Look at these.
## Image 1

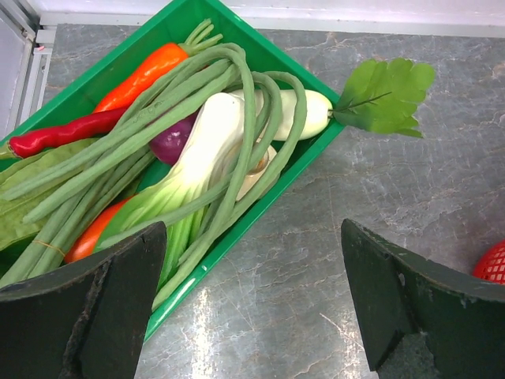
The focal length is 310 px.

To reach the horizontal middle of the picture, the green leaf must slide left.
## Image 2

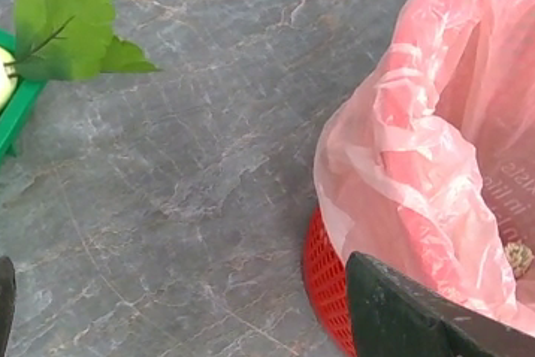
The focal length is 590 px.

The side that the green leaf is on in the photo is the left.
